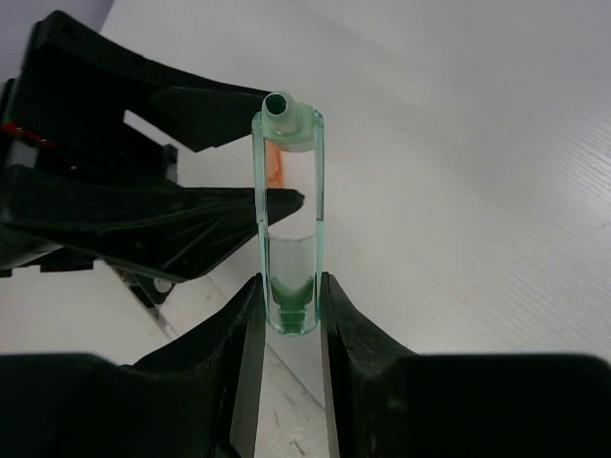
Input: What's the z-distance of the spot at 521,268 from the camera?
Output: 30.2 centimeters
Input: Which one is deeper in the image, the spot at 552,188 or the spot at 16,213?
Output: the spot at 552,188
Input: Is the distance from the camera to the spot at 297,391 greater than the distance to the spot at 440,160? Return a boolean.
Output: true
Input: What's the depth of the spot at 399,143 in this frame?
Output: 35.2 centimeters
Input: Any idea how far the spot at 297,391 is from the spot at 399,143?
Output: 26.6 centimeters
